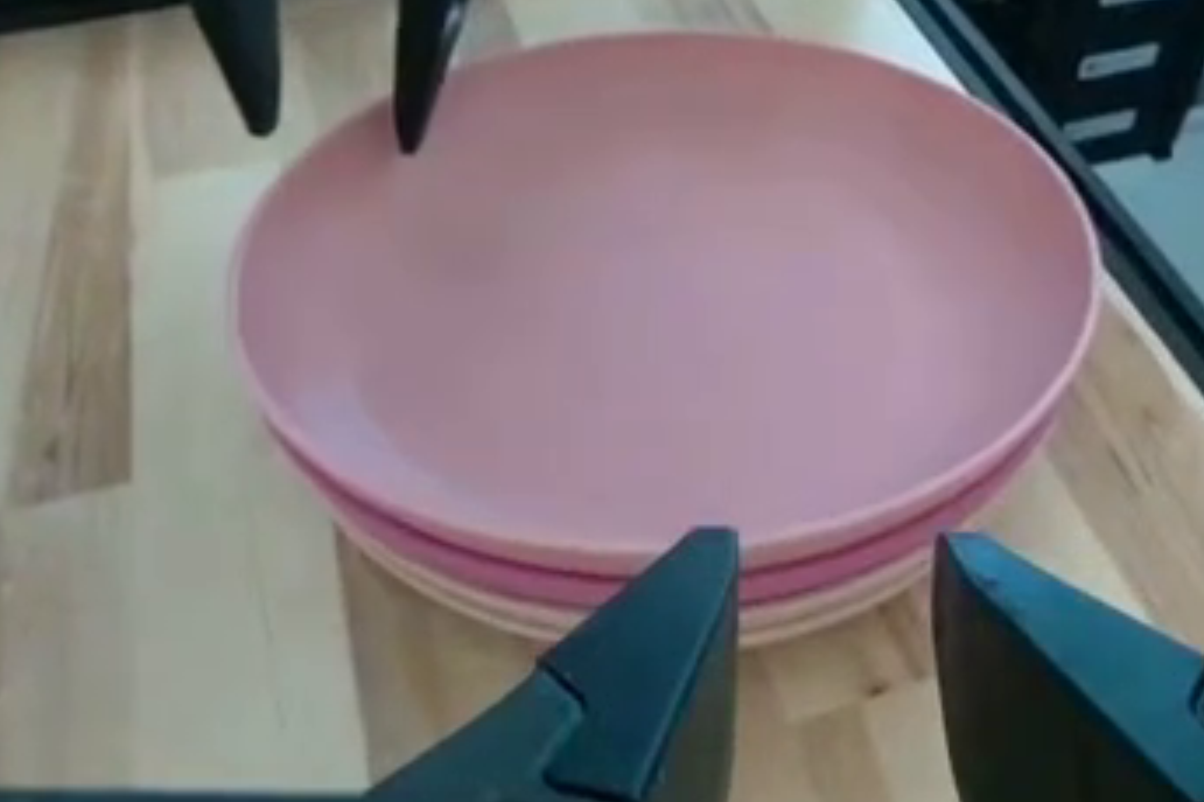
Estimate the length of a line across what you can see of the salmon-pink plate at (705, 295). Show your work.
True span ≈ 18.8 cm
Opposite edges: (232, 304), (1097, 304)
Apparent span = 1097 - 232 = 865 px
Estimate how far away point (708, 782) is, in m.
0.081
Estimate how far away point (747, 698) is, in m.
0.246
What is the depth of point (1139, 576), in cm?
26.7
